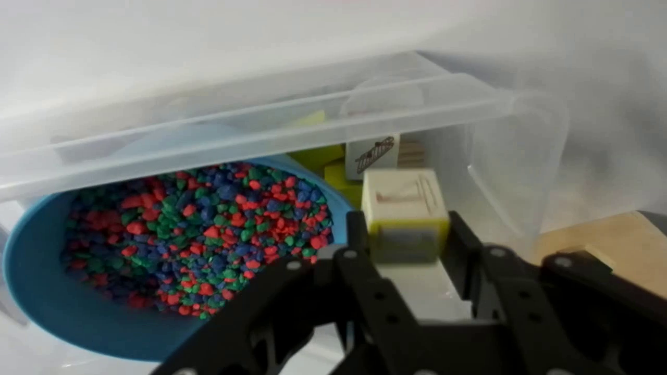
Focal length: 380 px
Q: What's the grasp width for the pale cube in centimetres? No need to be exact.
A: 3 cm.
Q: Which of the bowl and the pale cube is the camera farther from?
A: The bowl.
